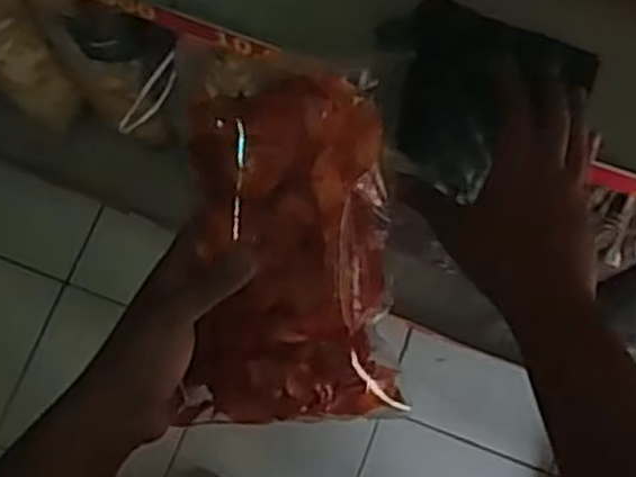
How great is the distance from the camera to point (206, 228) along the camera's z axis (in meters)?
0.48

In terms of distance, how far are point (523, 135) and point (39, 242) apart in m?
1.15

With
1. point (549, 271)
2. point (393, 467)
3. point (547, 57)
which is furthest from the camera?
point (393, 467)

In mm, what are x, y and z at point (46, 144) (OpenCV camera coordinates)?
(-470, -163, 1479)

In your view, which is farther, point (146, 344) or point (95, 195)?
point (95, 195)

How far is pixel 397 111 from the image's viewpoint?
0.65m

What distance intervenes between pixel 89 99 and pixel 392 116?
30.82 inches

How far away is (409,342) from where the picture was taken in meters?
1.53

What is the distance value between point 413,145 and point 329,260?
0.19 m

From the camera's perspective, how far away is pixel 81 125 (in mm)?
1395

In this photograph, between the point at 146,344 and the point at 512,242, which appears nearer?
the point at 146,344

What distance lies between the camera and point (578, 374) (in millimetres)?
507

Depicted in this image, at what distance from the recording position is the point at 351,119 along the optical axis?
49.0cm

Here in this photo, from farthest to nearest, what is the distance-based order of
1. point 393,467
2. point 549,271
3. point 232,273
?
point 393,467, point 549,271, point 232,273

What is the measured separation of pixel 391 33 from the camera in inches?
25.72

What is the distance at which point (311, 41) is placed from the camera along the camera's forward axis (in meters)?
0.88

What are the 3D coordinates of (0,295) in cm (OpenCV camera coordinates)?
(-56.5, 10.1, 151.8)

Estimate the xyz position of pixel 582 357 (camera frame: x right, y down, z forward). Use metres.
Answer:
(0.154, 0.069, 0.509)

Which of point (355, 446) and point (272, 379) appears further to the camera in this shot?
point (355, 446)

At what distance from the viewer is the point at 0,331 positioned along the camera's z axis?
1509mm

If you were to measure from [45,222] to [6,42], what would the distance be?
46.2cm

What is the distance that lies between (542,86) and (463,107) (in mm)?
63

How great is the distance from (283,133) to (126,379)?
15.5cm
